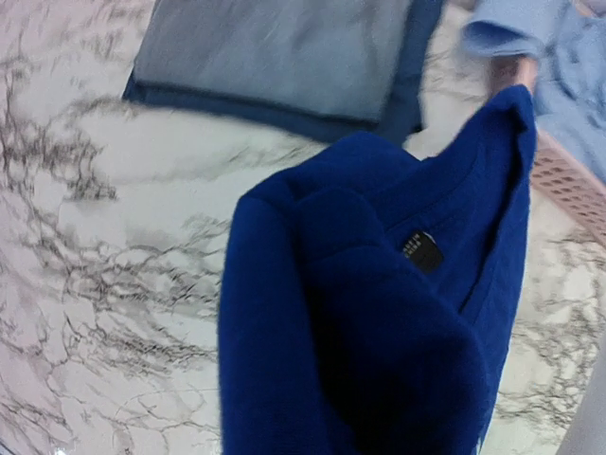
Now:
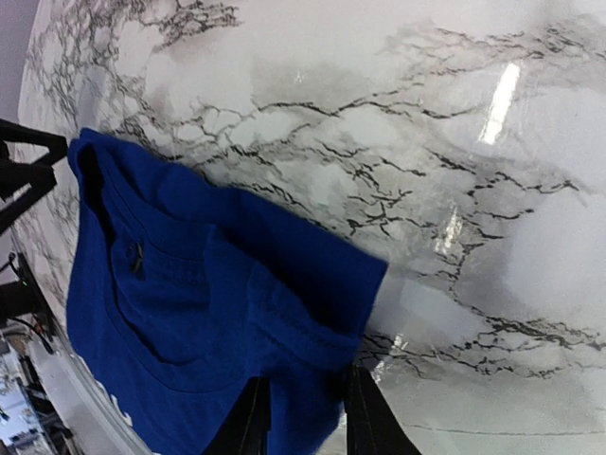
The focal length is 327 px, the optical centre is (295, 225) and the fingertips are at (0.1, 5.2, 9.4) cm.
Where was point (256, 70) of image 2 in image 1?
[127, 228]
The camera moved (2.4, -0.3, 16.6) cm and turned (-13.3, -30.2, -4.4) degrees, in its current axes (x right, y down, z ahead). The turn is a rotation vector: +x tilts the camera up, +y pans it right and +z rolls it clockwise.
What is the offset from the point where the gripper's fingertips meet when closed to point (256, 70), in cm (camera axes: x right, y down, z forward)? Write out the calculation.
In image 1: (127, 228)
Lens distortion: too large to triangulate
Depth by eye ≈ 13.0 cm
Right of the camera ≈ -1.7 cm
Down from the camera ≈ -6.7 cm
Offset = (right, down, depth) − fingertips = (-1.7, -6.7, 13.0) − (0.1, 5.2, 9.4) = (-1.8, -11.9, 3.6) cm
Would closing now pinch that exact spot? no
